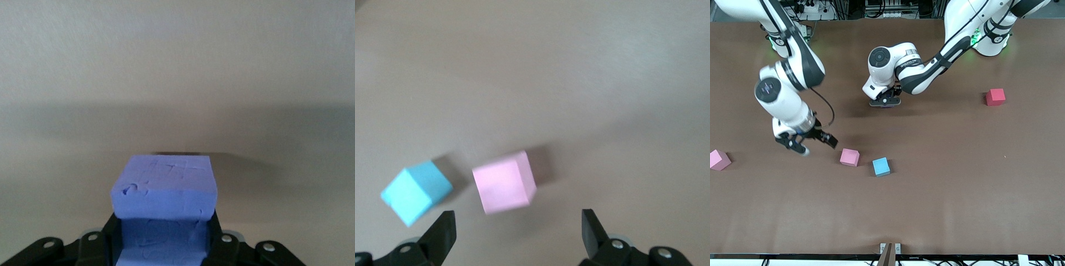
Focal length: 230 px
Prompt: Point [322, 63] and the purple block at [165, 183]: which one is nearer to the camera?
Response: purple block at [165, 183]

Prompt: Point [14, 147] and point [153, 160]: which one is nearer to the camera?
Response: point [153, 160]

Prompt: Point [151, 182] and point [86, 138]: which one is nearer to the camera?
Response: point [151, 182]

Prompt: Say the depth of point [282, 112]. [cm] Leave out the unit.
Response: 18.9

